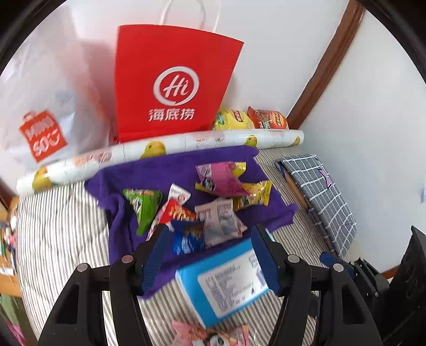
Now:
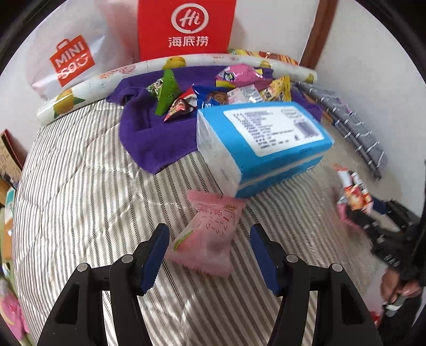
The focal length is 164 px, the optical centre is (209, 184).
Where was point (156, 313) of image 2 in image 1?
out of view
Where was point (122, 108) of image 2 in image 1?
[101, 207]
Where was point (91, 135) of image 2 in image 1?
[78, 240]
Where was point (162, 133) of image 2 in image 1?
hidden
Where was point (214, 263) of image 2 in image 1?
out of view
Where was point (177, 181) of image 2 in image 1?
[162, 306]
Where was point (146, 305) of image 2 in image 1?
out of view
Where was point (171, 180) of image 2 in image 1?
[157, 304]
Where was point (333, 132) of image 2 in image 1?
[304, 223]
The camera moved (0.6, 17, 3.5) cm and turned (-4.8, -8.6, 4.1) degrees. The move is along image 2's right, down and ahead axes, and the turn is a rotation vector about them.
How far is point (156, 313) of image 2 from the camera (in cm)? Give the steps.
Same point in image 1: out of view, so can't triangulate
Depth by eye ≈ 10.1 cm
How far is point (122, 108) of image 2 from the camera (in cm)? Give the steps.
Same point in image 1: (101, 207)
Lens distortion: too large to triangulate
Depth by eye ≈ 24.3 cm
